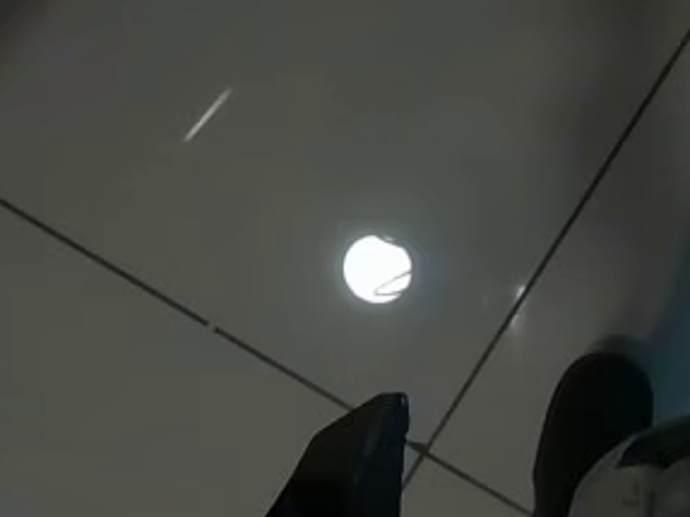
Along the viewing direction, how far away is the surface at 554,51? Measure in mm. About 613 millimeters.
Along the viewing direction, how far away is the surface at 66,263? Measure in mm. About 664 millimeters.
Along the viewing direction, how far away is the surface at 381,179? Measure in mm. About 636 millimeters.
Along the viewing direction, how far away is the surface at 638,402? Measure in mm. About 593 millimeters.
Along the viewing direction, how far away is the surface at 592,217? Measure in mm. About 655 millimeters.
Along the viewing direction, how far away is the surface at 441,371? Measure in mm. About 641 millimeters.
